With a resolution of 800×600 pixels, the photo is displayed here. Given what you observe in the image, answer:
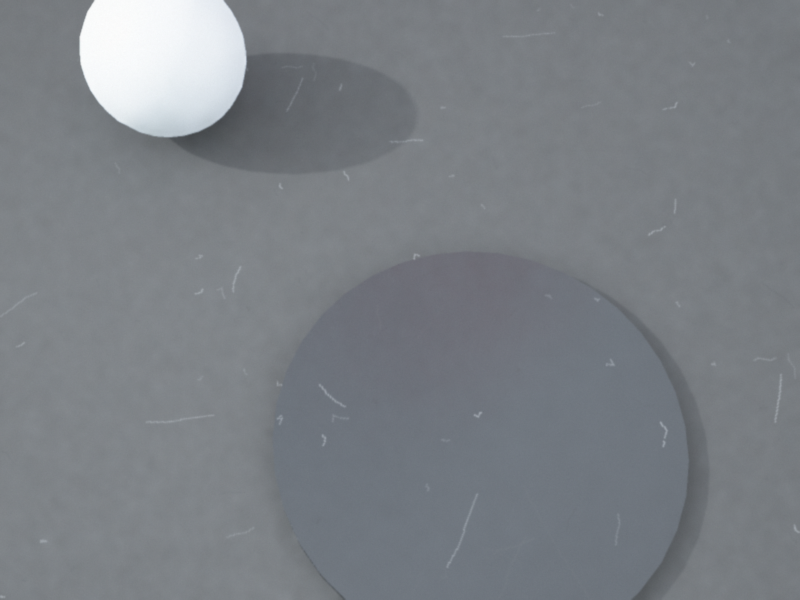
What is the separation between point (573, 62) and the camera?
0.263 m

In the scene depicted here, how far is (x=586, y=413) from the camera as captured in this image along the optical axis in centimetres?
20.8

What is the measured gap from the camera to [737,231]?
23.7 centimetres

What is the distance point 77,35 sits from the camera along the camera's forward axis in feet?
0.857

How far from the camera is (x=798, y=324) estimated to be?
225 millimetres

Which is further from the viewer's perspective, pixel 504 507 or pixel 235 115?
pixel 235 115

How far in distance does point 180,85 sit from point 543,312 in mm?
108

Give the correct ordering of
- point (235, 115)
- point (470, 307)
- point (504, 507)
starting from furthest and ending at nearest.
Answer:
point (235, 115) > point (470, 307) > point (504, 507)

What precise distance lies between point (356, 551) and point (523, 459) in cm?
4.4

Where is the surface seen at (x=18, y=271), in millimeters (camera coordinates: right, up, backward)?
(-100, 7, -225)

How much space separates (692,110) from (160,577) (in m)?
0.194

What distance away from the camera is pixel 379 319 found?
217mm

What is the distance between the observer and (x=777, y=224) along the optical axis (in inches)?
9.39

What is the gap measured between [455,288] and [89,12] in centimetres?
11.7

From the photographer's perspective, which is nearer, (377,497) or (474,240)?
(377,497)

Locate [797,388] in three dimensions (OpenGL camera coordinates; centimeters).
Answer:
(10.0, -2.2, -21.7)

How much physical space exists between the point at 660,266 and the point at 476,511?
85 mm

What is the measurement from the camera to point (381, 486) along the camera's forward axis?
19.8 centimetres

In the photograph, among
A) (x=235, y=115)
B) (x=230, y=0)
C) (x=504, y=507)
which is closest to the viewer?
(x=504, y=507)

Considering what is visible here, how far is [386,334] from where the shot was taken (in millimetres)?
215

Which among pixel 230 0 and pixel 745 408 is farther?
pixel 230 0

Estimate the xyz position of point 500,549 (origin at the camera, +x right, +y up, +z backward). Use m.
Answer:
(0.023, -0.056, -0.193)

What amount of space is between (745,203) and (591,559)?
112 millimetres
